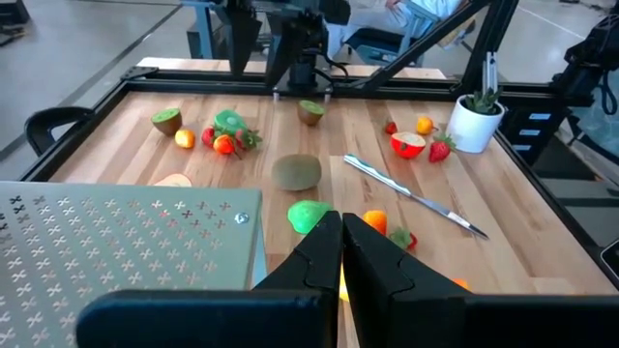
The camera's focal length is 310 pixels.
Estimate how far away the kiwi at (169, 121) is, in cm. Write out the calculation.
Actual size ≈ 4.4 cm
Opposite edges: (157, 128), (181, 116)
Size in pixels = √((181 - 157)² + (128 - 116)²) = 27 px
Distance from the camera = focal length · actual size / size in pixels = 310 · 4.4 / 27 = 50.5 cm
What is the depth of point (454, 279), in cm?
34.9
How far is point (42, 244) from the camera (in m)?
0.189
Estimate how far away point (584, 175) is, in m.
1.875
